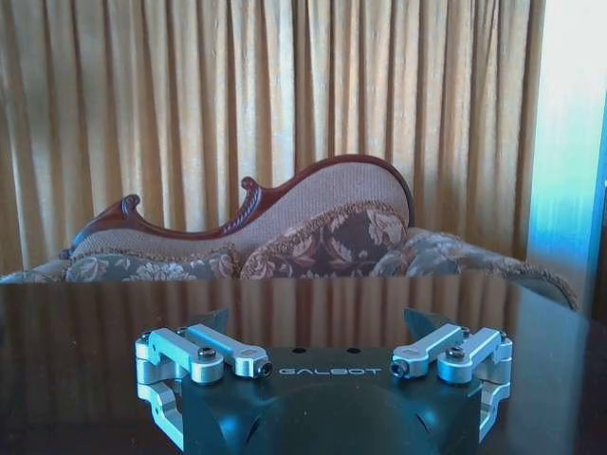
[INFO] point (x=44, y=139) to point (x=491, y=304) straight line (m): 2.54
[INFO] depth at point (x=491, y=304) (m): 0.51
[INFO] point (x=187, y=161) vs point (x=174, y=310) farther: point (x=187, y=161)
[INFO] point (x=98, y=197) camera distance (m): 2.28
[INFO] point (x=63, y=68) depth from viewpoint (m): 2.15
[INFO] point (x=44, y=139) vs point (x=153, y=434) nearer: point (x=153, y=434)
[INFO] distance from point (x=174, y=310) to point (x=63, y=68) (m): 2.31
